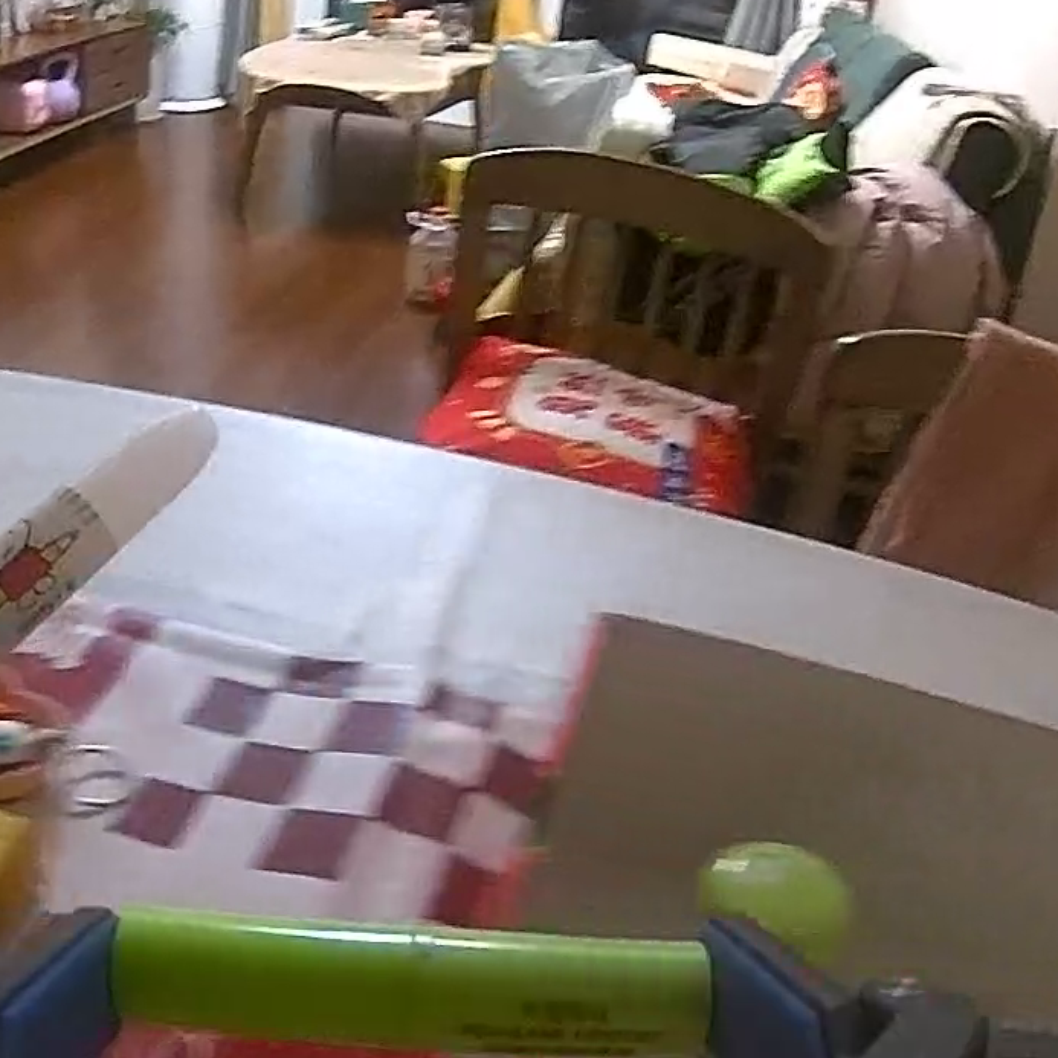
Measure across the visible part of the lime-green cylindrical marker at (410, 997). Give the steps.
Physical size ≈ 1.5 cm
Edge pixels: (407, 1047), (415, 927)
Apparent size = √((415 − 407)² + (1047 − 927)²) = 120 px
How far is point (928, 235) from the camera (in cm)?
158.4
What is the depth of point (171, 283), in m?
2.724
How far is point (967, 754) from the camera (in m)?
0.349
